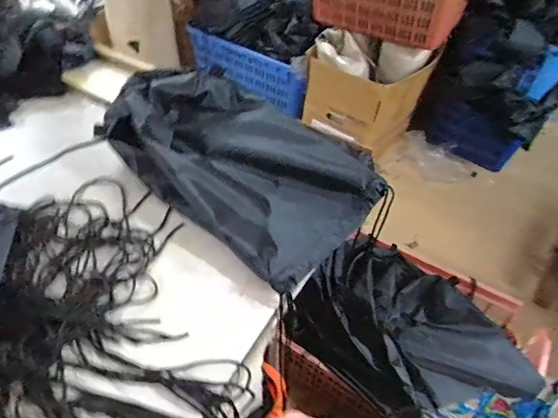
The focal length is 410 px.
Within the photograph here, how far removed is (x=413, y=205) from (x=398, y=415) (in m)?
1.096

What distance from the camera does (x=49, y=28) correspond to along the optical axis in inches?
31.33

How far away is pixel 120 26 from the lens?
1600 millimetres

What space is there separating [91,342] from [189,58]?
1865 mm

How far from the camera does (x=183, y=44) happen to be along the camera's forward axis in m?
2.039

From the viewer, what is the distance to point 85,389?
0.437 metres

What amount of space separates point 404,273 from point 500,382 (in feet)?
0.945

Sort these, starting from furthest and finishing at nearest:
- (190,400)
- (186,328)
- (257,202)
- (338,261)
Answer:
(338,261)
(257,202)
(186,328)
(190,400)

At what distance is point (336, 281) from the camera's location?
90.4 cm

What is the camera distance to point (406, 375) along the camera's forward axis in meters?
0.822

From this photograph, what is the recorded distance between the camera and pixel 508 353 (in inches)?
34.17

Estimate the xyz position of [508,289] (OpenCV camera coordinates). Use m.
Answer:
(0.813, 0.284, 1.442)

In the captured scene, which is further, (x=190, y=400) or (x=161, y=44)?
(x=161, y=44)

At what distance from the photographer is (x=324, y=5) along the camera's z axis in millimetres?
1514

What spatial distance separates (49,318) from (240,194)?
29.0 centimetres

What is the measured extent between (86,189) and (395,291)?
2.245 feet

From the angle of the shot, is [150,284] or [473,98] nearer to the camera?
[150,284]

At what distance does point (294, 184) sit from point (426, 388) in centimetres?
51.2

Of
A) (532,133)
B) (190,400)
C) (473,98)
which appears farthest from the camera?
(532,133)

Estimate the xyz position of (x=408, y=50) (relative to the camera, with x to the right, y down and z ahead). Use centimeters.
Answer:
(45.2, -55.2, 141.8)

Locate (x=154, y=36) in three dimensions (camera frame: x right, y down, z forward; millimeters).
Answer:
(-508, -701, 1658)

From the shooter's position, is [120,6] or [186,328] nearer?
[186,328]

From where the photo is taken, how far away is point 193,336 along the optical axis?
0.486m
